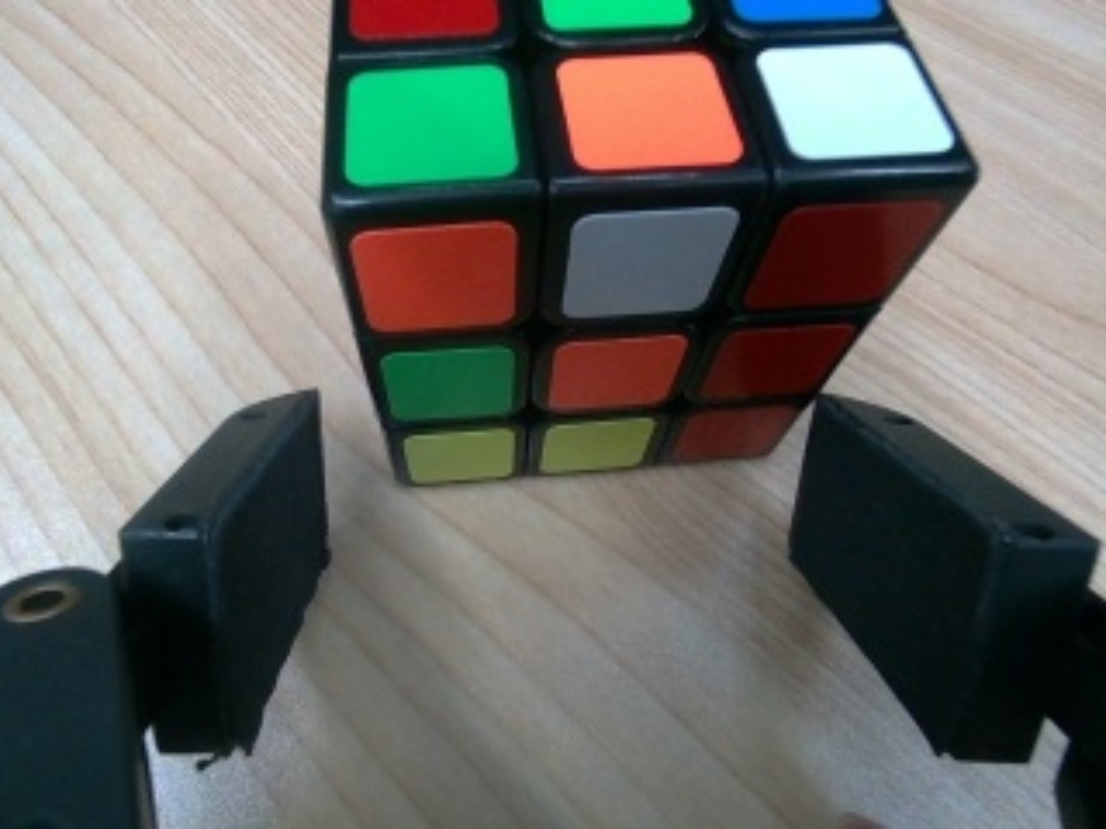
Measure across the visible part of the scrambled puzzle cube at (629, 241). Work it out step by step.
Actual span ~ 4.8 cm
Edge pixels: (333, 241), (928, 241)
Span in the image = 928 - 333 = 595 px
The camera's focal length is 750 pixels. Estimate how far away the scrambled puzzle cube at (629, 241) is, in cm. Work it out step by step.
Depth = focal length * actual span / span in the image = 750 * 4.8 / 595 = 6.1 cm
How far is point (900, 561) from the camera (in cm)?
7.2
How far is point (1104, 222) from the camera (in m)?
0.13
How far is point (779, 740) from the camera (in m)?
0.09
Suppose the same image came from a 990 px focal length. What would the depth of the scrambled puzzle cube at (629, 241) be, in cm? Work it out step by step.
Depth = focal length * actual span / span in the image = 990 * 4.8 / 595 = 8.0 cm
